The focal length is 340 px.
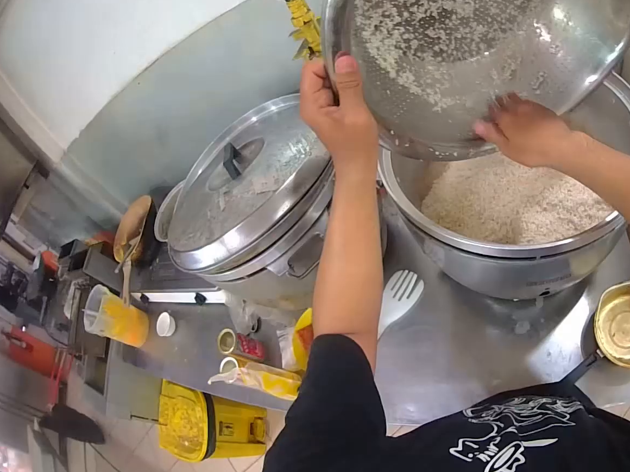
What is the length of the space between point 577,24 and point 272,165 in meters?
0.57

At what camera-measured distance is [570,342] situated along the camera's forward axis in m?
0.55

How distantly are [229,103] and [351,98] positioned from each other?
734 mm

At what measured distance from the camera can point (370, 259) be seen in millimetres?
386

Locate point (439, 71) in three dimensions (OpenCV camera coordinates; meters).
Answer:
(0.187, -0.268, 0.463)

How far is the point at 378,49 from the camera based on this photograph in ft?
1.34

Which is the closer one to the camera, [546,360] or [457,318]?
[546,360]

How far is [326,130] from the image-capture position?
1.004 ft

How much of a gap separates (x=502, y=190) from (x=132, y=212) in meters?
1.55

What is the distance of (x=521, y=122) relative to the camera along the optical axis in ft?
1.13

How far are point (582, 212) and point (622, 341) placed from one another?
34.7 centimetres

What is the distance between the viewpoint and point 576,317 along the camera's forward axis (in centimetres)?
56.4

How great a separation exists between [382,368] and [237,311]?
0.47m

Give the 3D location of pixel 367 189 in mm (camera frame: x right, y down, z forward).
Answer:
(54, -48, 346)

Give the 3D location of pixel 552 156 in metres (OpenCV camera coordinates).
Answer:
(0.265, -0.092, 0.301)

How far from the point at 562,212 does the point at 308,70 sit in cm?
47.8

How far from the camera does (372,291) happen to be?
40.1 cm

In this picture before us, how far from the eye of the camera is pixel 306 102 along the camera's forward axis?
0.996ft

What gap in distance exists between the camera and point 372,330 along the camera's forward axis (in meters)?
0.42
